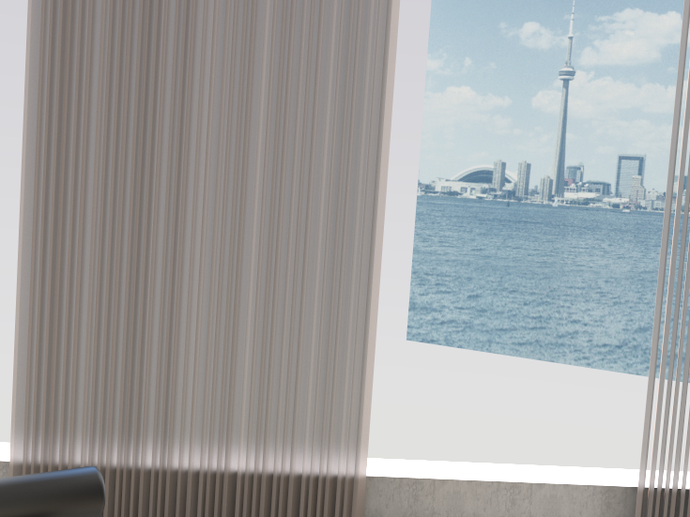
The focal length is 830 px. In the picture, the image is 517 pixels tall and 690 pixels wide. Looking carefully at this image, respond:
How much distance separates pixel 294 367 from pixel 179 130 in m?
0.83

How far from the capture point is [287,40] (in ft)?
8.48

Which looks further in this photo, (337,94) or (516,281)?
(516,281)

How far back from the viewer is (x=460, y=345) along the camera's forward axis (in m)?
33.3

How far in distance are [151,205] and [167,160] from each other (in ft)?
0.49

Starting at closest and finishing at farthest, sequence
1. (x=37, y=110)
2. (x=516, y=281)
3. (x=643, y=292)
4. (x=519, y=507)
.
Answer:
1. (x=37, y=110)
2. (x=519, y=507)
3. (x=643, y=292)
4. (x=516, y=281)

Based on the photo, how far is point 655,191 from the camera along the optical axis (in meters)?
29.7

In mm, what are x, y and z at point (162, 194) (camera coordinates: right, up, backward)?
(-567, 199, -2602)

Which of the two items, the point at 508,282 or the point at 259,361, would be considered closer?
the point at 259,361

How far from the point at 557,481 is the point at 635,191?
95.4ft

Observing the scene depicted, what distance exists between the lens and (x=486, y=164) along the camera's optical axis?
3245 cm

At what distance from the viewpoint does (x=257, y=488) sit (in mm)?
2691

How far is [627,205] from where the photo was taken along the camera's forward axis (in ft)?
99.0

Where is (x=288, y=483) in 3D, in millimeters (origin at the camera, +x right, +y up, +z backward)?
(-183, -732, -2719)

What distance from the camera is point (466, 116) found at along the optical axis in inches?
1289

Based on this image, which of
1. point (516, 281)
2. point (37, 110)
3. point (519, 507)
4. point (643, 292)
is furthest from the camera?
point (516, 281)

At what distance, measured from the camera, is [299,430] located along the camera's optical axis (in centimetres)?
269

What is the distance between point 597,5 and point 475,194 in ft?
27.3

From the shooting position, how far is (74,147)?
255cm

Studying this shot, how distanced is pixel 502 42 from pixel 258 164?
3112cm

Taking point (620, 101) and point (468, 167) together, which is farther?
point (468, 167)

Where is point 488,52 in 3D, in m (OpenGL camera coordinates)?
(5.60, 8.05, -32.23)

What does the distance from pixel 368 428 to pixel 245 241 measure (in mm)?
731
